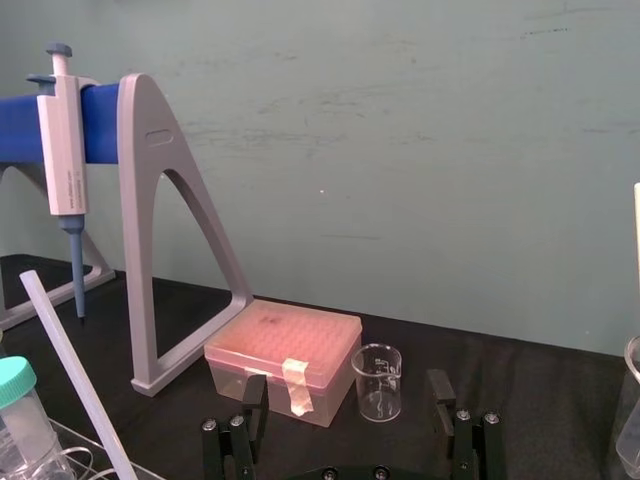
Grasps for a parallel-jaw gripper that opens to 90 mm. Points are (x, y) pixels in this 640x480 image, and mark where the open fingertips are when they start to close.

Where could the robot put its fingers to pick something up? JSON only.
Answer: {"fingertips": [[390, 423], [408, 362]]}

